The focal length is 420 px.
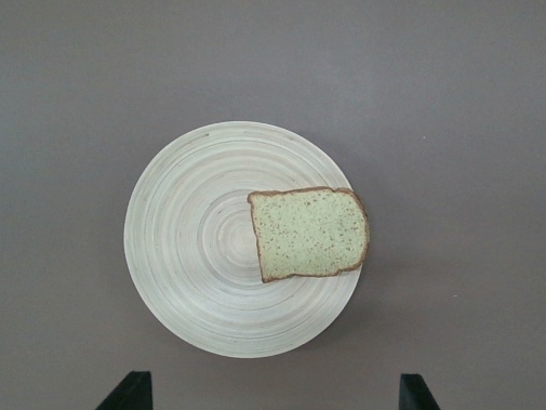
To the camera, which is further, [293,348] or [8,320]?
[8,320]

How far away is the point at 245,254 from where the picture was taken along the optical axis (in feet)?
1.818

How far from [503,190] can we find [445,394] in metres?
0.286

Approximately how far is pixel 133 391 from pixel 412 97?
0.484 meters

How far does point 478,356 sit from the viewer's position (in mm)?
537

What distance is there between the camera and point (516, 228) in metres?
0.516

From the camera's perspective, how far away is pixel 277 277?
53.0 cm

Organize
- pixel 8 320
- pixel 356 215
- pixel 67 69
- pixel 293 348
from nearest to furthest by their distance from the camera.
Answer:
pixel 356 215
pixel 293 348
pixel 67 69
pixel 8 320

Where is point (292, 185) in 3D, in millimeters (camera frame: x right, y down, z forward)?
(25, -24, 525)

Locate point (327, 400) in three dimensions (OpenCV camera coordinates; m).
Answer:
(0.075, 0.272, 0.566)

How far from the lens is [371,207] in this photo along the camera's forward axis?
0.538m

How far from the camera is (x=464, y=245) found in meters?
0.526

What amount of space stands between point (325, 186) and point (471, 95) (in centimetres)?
21.7

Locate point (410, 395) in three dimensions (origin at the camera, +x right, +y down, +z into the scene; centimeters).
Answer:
(4.5, 6.2, 13.0)

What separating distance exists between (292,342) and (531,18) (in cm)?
49.9

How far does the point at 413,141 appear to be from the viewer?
0.524 meters

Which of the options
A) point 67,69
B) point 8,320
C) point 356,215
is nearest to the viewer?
point 356,215

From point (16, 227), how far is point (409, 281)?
53.4cm

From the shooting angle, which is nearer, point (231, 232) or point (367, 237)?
point (367, 237)

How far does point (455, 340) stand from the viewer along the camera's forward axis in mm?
538

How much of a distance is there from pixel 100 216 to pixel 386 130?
39.5cm

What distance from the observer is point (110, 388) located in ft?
1.959

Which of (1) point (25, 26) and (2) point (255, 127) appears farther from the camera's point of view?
(1) point (25, 26)
